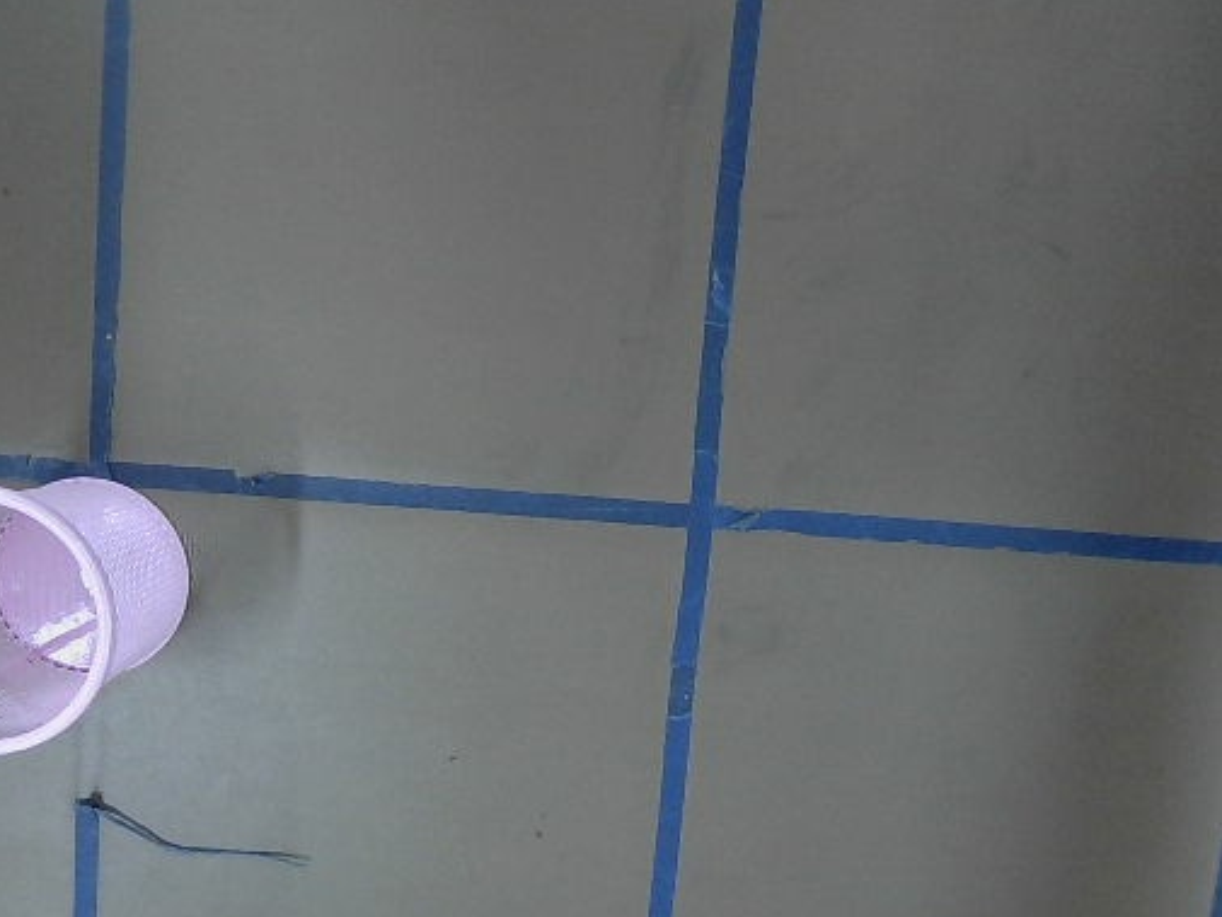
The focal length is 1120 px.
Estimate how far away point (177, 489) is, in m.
0.457
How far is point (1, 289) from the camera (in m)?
0.448
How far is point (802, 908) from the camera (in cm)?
47.6
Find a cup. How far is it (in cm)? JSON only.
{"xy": [8, 613], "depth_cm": 45.7}
